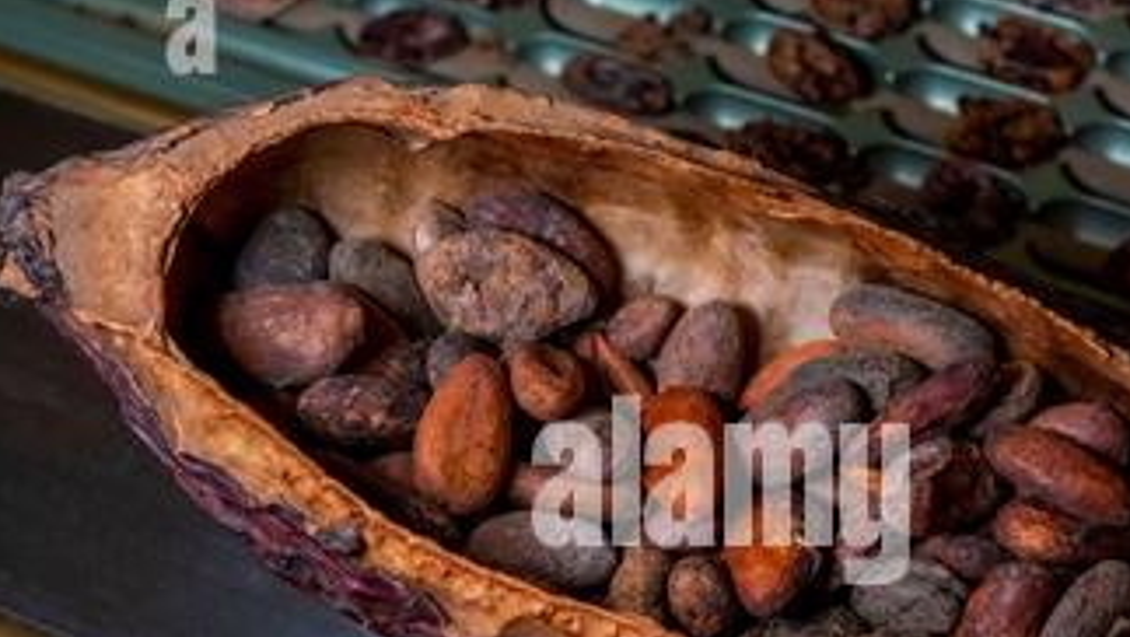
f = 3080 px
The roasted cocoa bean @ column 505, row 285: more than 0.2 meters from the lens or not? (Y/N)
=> Y
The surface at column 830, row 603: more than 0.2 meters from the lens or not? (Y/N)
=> Y
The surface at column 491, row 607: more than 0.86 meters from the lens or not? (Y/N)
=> N
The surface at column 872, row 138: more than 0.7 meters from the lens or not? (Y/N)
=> N
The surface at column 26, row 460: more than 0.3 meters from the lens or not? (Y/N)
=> Y
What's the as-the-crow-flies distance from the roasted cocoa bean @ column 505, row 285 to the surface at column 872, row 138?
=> 0.136 meters
